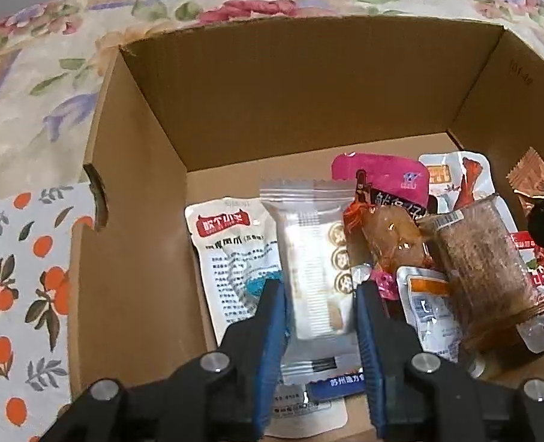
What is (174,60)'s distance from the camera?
22.4 cm

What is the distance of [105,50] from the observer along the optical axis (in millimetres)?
505

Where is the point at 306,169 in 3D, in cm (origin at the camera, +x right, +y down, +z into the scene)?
(2.8, -4.3, 30.6)

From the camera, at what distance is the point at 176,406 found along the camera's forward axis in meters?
0.07

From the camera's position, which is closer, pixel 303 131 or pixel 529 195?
pixel 529 195

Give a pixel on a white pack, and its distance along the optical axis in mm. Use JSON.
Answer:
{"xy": [234, 255], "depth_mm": 247}

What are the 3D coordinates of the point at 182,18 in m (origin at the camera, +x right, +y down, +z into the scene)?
(-0.165, -0.339, 0.552)

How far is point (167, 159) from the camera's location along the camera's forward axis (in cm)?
25.9

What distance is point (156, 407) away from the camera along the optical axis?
0.07m

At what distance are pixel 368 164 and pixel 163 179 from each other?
0.463ft

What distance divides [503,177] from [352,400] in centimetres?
22.1

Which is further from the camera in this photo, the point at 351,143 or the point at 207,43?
the point at 351,143

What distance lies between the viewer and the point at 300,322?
0.12m

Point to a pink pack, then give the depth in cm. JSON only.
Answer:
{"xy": [380, 177], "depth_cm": 25.1}

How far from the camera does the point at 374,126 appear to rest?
308 millimetres

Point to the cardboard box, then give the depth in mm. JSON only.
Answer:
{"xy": [302, 81], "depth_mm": 258}

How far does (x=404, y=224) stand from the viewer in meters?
0.23

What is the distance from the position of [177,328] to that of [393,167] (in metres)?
0.18

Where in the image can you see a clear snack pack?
[312, 255]

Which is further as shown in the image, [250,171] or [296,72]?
[250,171]

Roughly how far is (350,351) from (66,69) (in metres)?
0.56
